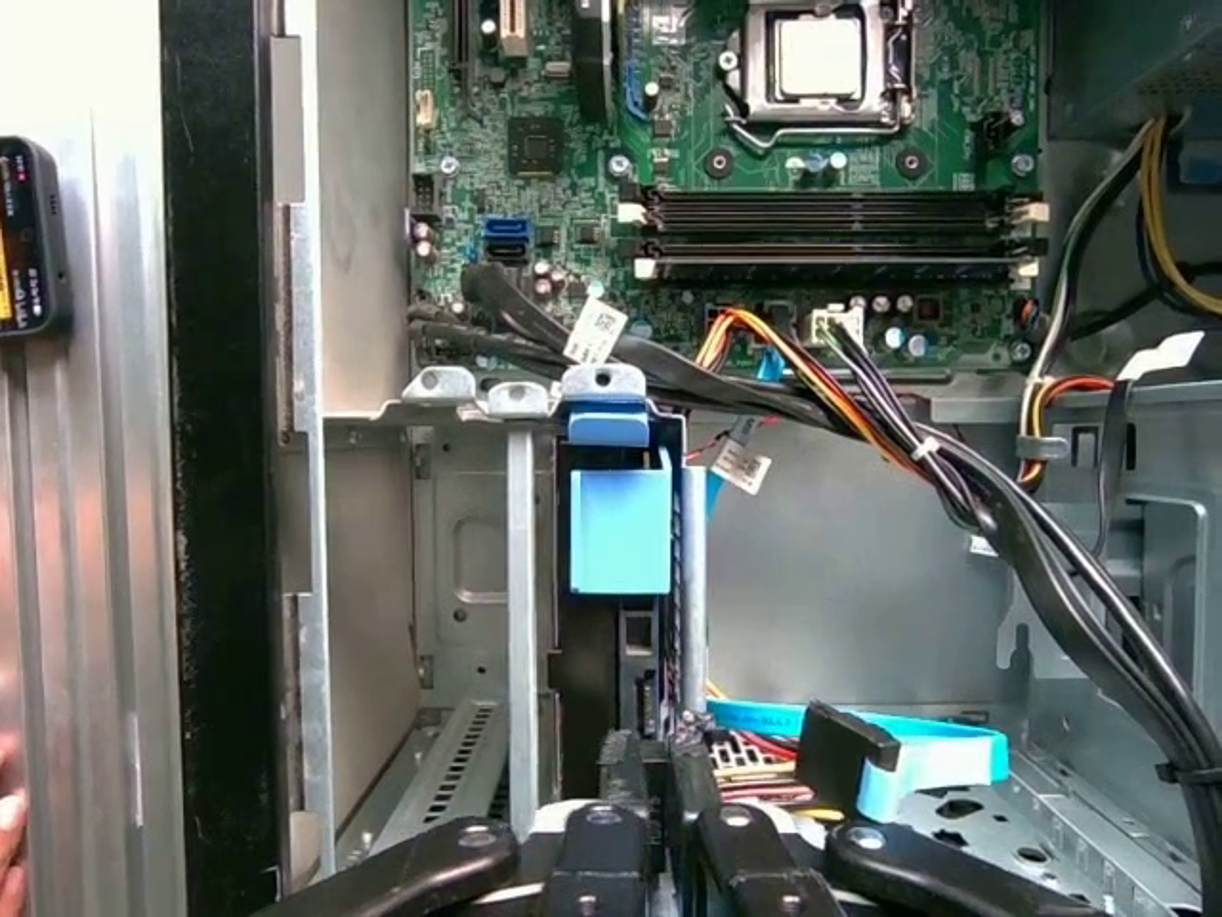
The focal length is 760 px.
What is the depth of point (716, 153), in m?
0.290
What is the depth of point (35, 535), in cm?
31.7
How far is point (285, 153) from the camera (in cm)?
14.3
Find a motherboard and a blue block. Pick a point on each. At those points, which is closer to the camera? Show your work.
Motherboard: pixel (808, 163), depth: about 28.6 cm
Blue block: pixel (621, 507), depth: about 15.8 cm
Compare the depths: 15.8 < 28.6
Answer: blue block
